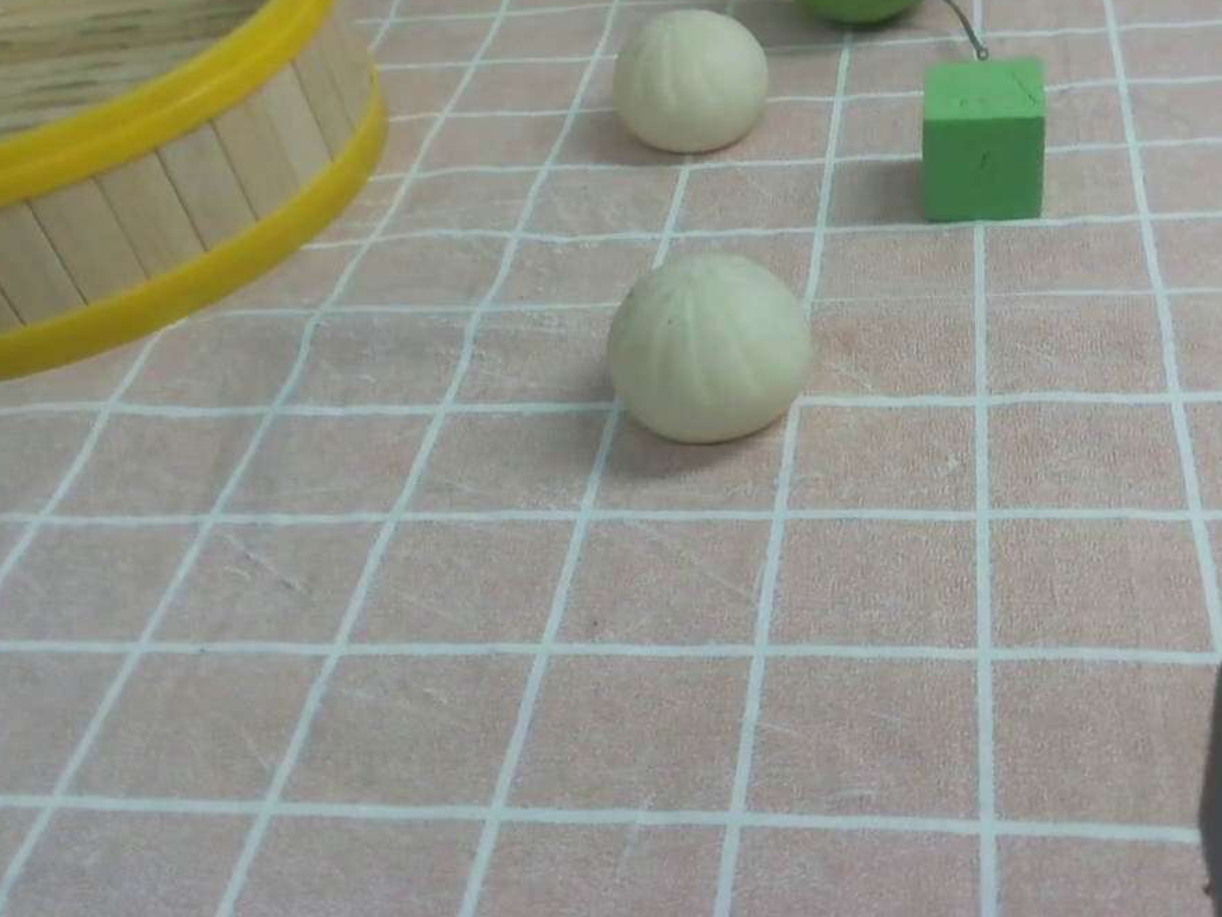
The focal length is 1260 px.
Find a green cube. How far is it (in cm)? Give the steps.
Location: (982, 95)
Opposite edges: (984, 60), (984, 219)
Apparent size = 219 - 60 = 159 px
Real size: about 4.9 cm
Distance from the camera = focal length * real size / apparent size = 1260 * 4.9 / 159 = 38.8 cm
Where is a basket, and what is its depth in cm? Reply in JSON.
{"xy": [133, 102], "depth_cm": 36.7}
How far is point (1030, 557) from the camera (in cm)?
29.5
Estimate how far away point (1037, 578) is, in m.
0.291
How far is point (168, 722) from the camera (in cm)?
29.0
